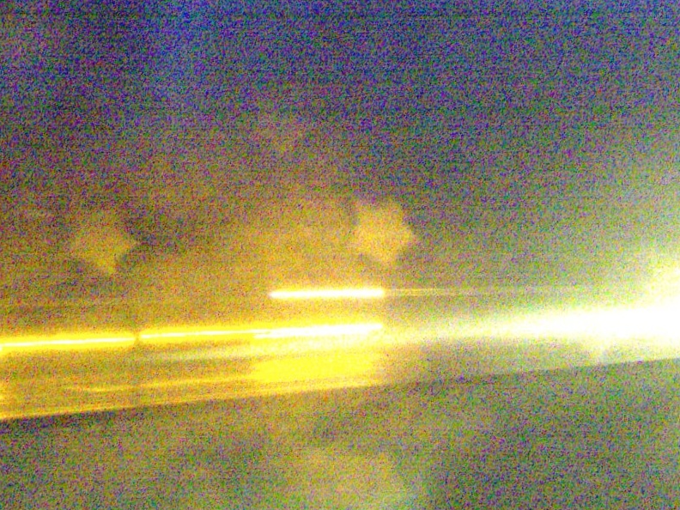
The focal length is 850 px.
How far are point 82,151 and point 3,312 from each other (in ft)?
85.6

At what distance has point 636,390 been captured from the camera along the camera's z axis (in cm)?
391

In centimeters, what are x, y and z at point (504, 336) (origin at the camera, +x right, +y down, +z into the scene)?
(364, 175, 1895)

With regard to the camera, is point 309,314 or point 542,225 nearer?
point 309,314

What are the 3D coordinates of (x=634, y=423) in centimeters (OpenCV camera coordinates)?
(133, 73, 389)

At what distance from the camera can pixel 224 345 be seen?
1618 cm

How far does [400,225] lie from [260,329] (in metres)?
27.8

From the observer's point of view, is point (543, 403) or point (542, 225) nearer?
point (543, 403)

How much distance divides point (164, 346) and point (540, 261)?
110 ft

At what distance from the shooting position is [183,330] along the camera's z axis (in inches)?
621

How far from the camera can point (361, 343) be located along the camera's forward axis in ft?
58.2

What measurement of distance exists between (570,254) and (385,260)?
1326cm

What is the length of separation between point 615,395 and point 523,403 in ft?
1.71

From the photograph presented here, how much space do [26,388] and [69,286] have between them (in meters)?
1.79

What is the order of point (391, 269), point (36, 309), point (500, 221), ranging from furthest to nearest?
1. point (500, 221)
2. point (391, 269)
3. point (36, 309)

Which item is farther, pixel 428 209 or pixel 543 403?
pixel 428 209

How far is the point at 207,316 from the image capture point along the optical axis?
15997mm

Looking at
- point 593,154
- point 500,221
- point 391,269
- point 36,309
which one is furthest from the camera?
point 593,154

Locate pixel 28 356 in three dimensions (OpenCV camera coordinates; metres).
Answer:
(-5.26, 1.65, 14.17)

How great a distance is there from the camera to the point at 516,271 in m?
44.0

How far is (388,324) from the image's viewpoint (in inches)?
689

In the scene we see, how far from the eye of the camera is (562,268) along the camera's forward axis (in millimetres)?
46388

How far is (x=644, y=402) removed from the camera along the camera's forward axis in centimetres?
392
